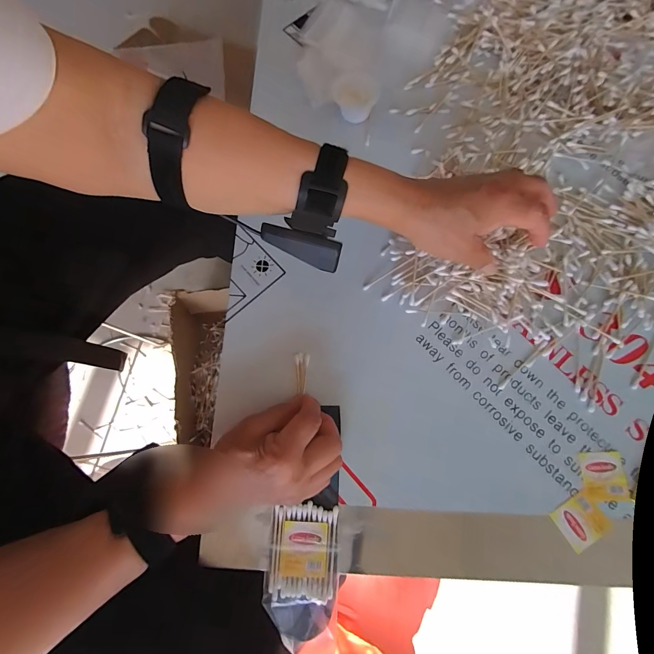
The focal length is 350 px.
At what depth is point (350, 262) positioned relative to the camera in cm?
38.1

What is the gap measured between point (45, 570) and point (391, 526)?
0.267 m

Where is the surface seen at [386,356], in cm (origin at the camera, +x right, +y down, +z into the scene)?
(6.3, 3.1, 37.2)

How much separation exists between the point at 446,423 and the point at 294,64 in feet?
1.518

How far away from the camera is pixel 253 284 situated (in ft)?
1.252

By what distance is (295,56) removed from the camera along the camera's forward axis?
447mm

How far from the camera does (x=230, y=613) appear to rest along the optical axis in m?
0.302

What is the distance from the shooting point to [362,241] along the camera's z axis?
0.386 meters

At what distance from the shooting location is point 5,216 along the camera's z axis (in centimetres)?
34.3

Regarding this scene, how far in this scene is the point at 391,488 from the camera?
0.332 m

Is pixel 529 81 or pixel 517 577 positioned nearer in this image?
pixel 517 577

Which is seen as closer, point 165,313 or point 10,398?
point 10,398

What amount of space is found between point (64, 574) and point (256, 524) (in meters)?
0.141

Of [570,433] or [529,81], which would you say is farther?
[529,81]

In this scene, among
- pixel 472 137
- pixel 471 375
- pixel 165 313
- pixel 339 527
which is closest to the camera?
pixel 339 527

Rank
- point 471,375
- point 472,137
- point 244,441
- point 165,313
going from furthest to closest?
1. point 165,313
2. point 472,137
3. point 471,375
4. point 244,441

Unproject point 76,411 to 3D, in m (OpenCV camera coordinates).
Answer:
(-0.555, 0.188, 0.777)

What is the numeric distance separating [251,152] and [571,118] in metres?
0.400

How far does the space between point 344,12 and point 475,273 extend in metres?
0.392

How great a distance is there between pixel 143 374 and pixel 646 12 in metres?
1.022

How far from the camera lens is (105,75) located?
8.16 inches

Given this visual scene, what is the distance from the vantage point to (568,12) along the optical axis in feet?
1.463

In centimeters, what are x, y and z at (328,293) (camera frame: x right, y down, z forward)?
(0.1, -3.6, 38.2)
